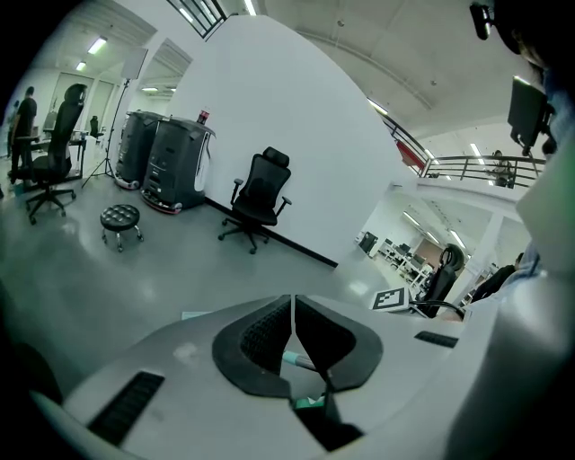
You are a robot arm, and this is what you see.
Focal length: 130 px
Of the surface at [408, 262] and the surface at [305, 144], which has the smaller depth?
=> the surface at [305, 144]
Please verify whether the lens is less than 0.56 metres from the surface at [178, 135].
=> no
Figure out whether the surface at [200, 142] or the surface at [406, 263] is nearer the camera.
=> the surface at [200, 142]
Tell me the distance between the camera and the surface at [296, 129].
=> approx. 1.49 metres
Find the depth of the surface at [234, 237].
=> approx. 1.60 metres
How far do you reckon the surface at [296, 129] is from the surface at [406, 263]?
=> approx. 7.01 metres
